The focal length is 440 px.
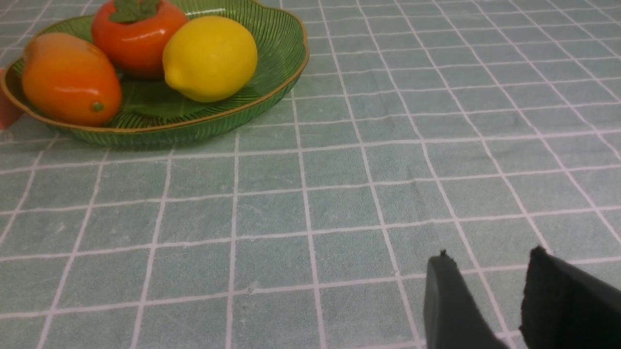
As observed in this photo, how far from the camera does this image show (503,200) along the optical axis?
30.0 cm

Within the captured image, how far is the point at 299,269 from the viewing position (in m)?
0.26

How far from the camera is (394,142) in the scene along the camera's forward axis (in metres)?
0.35

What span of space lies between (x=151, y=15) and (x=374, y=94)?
208 mm

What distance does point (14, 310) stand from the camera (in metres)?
0.24

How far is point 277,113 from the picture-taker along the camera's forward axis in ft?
1.25

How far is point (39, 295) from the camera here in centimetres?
24.7

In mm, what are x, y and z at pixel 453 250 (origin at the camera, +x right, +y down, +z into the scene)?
(82, 42, 270)

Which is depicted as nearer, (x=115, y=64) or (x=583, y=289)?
(x=583, y=289)

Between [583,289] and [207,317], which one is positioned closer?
[583,289]

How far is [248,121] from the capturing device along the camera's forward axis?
369mm

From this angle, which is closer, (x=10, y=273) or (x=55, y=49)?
(x=10, y=273)

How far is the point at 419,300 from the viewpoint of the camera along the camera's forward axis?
244 millimetres

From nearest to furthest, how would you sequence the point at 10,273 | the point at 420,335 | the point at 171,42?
the point at 420,335 → the point at 10,273 → the point at 171,42

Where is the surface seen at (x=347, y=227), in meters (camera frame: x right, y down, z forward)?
(0.018, 0.029, 0.284)

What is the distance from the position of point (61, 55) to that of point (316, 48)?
0.792 ft

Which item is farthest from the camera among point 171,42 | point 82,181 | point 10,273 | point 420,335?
point 171,42

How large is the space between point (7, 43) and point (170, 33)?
24.4cm

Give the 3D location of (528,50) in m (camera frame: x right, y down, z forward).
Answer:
(0.217, -0.138, 0.461)

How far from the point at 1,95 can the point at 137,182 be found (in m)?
0.15

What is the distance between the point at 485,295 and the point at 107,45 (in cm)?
34.7

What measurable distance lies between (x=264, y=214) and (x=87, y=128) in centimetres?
13.6

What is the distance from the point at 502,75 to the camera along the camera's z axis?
42.4 cm
